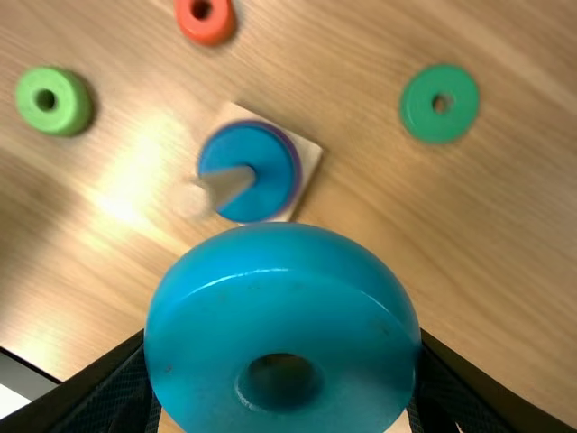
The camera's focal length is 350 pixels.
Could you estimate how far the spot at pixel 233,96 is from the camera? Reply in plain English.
It's 28.2 cm away.
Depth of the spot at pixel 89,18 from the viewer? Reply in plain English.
It's about 27.3 cm away.
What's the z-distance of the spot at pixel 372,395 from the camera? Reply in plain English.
7.8 cm from the camera.
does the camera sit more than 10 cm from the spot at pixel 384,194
yes
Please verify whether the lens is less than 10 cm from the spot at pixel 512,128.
no
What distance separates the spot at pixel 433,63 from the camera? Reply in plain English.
Close to 27.2 cm.
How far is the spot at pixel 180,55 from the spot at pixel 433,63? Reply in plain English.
That's roughly 19.9 cm.
